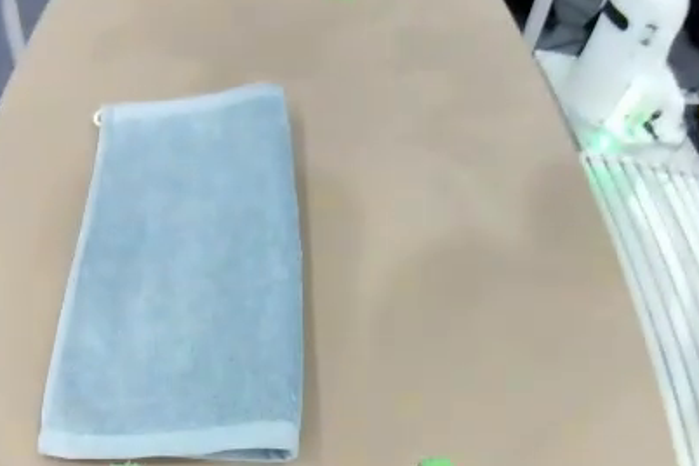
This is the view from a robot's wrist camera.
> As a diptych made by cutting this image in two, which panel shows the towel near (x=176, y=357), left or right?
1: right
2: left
2: left
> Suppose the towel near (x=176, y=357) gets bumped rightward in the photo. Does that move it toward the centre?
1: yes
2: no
1: yes
